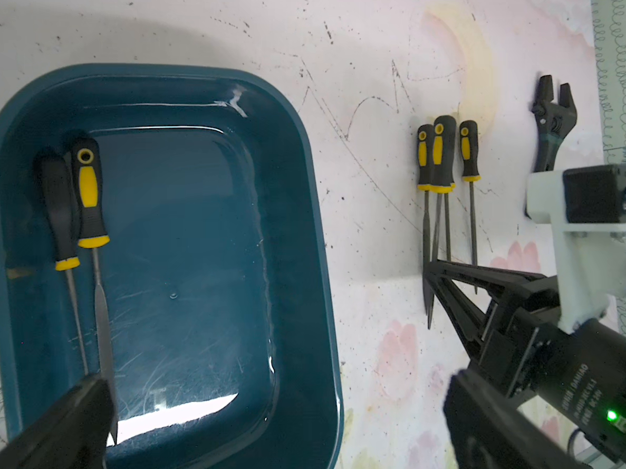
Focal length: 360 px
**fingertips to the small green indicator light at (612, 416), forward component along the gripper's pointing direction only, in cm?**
5.6

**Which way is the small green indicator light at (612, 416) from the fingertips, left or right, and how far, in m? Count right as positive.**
0.178

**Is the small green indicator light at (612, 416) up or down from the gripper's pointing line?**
down

